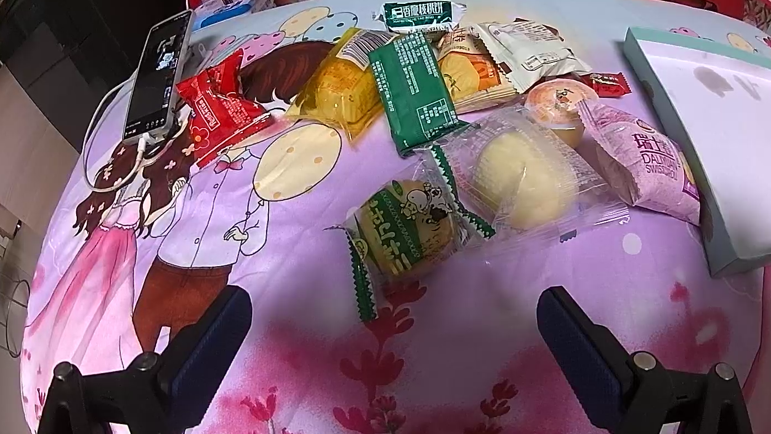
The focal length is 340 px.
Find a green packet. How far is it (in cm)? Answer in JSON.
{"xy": [413, 92], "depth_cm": 19.7}
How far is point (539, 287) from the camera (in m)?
0.16
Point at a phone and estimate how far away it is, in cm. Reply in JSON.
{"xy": [152, 100], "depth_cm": 27.9}
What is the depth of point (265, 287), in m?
0.18
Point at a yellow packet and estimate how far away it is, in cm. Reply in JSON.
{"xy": [339, 95], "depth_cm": 20.8}
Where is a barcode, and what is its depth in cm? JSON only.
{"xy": [364, 42], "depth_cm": 21.9}
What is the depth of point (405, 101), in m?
0.20
